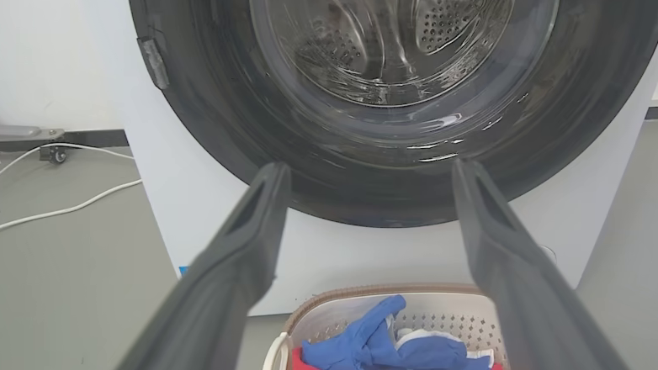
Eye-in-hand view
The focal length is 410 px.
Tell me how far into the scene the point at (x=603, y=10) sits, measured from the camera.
34.2 cm

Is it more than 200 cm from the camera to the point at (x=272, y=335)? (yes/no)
no

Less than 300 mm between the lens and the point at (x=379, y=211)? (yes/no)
no

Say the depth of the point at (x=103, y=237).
89.2 cm

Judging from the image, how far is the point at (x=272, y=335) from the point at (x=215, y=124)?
36.2 cm

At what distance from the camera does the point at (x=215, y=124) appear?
42.8 cm

